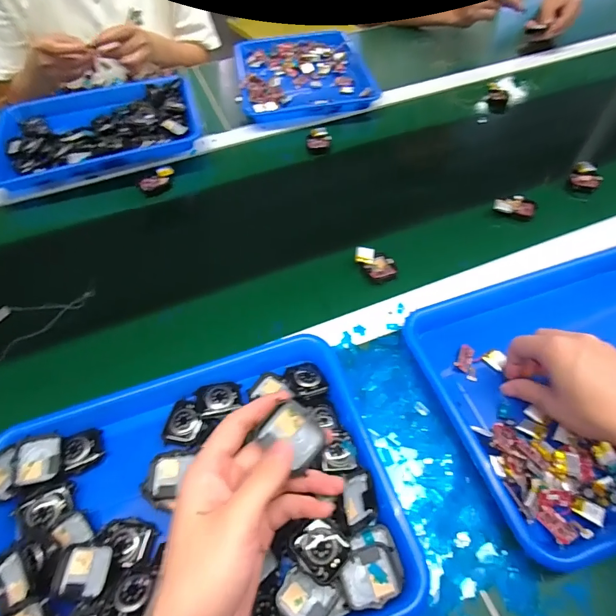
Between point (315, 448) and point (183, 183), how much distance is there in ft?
1.73

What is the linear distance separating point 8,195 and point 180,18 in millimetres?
548

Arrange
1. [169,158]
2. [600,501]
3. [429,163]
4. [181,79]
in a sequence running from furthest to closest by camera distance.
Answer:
[429,163], [181,79], [169,158], [600,501]

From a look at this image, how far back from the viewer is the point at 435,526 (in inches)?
13.12

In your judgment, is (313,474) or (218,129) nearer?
(313,474)

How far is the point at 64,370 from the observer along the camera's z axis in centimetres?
47.5

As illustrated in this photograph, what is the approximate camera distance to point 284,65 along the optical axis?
2.593 feet

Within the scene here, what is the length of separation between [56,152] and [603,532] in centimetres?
81.0

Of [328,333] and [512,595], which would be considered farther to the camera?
[328,333]

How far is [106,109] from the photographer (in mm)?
712

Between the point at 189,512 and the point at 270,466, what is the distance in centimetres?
5.1

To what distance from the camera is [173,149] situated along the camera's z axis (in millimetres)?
625

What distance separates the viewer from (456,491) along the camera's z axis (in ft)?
1.14

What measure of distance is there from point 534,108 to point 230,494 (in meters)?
1.68

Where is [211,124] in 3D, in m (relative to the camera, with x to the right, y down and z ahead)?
(-0.172, -0.324, 0.691)

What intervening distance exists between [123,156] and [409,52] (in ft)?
2.75

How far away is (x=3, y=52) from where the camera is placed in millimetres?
782

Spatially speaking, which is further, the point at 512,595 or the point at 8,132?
the point at 8,132

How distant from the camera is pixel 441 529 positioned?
0.33 meters

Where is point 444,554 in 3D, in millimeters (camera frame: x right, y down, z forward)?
(112, 202, 319)

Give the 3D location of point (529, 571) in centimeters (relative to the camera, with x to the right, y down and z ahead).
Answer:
(17.8, 21.3, 31.5)

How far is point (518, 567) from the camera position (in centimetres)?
31.7

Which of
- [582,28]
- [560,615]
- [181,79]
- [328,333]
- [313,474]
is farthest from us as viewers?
[582,28]
